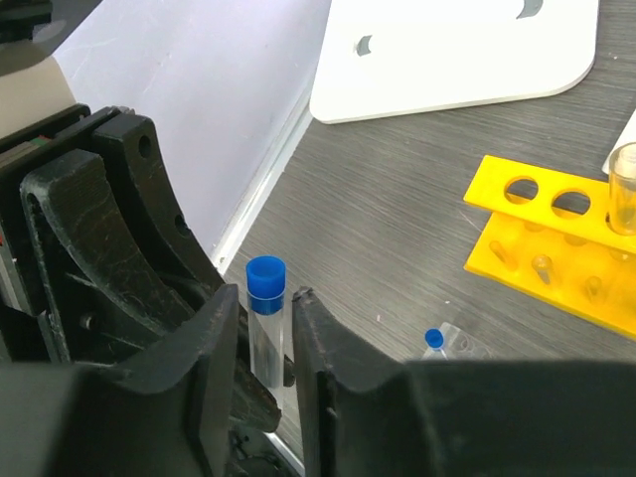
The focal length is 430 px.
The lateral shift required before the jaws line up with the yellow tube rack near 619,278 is 26.3 cm right.
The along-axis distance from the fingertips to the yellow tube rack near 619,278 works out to 10.0 cm.
